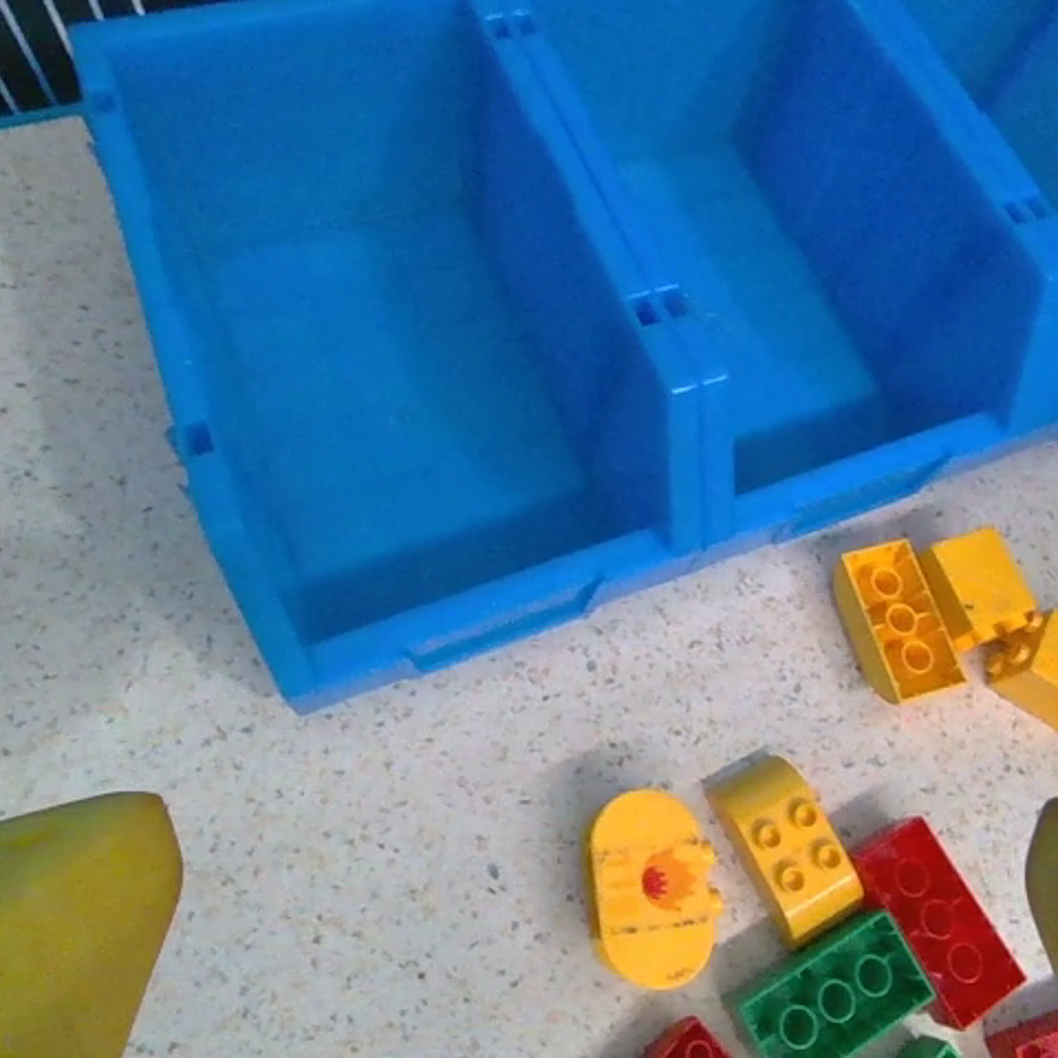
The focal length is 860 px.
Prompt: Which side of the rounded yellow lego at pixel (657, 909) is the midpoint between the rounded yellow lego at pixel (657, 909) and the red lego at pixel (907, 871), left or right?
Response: right

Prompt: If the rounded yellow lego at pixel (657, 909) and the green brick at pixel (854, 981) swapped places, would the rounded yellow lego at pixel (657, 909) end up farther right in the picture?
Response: yes

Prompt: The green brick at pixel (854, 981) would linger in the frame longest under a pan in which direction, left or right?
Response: right

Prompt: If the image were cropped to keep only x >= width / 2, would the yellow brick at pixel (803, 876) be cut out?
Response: no

